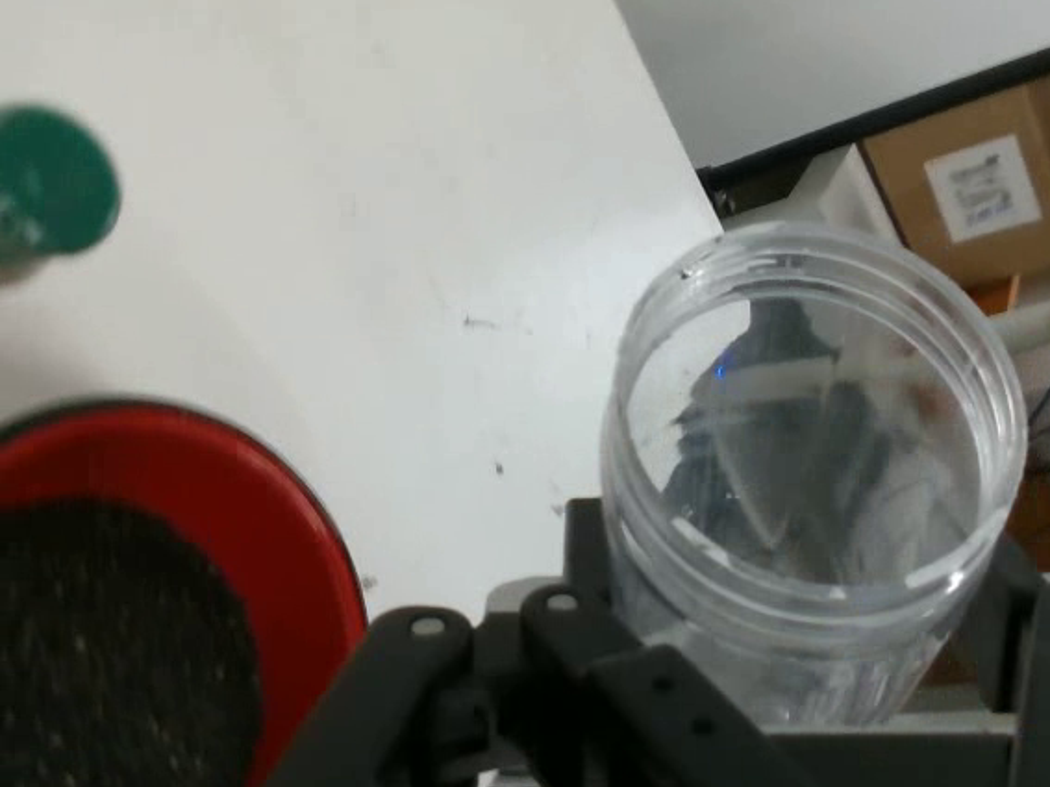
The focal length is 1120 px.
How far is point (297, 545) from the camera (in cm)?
36.2
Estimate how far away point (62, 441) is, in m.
0.30
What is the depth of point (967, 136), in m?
1.16
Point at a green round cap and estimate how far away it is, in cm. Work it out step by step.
Pixel: (52, 184)
Edges: (61, 112), (61, 254)
Apparent size = 254 - 112 = 142 px
Physical size ≈ 3.4 cm
Depth = focal length * physical size / apparent size = 1120 * 3.4 / 142 = 26.8 cm
